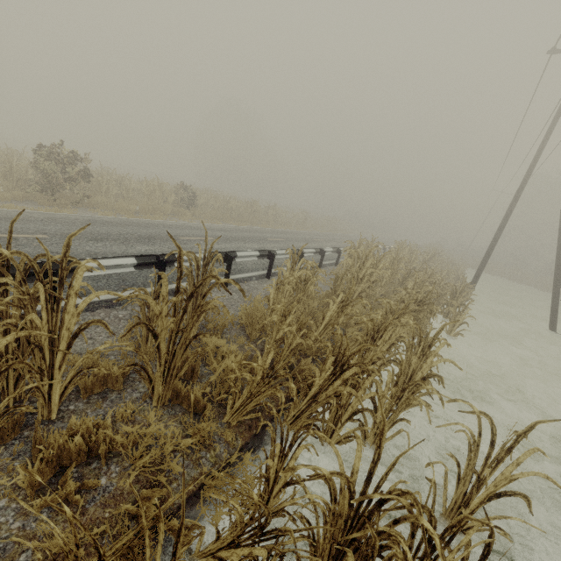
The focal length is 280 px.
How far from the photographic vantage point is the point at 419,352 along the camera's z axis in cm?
458

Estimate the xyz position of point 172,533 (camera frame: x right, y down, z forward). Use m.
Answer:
(-0.93, 2.17, 2.40)

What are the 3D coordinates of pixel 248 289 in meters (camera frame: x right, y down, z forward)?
(-0.91, 0.26, 7.94)

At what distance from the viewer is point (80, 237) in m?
7.74

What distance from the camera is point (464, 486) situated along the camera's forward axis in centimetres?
305

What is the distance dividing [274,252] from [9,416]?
25.3 ft

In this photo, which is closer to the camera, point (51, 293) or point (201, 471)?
point (51, 293)

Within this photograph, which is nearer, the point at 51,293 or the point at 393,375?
the point at 51,293

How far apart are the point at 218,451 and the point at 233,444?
21 cm

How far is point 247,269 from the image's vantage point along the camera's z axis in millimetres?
9250

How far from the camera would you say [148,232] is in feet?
33.7

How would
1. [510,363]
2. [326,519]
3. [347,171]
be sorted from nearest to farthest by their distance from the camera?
1. [326,519]
2. [510,363]
3. [347,171]

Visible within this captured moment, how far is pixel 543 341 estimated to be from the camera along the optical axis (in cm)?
1305

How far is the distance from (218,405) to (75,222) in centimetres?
899

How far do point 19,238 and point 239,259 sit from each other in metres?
5.19

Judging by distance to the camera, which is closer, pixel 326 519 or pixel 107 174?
pixel 326 519

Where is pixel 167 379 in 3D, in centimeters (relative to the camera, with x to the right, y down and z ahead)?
(-132, 115, 328)

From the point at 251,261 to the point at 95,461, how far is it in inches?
315

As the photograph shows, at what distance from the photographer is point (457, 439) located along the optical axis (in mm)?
4949

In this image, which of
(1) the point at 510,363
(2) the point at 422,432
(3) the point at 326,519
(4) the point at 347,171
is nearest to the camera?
(3) the point at 326,519

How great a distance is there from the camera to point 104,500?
2375 mm
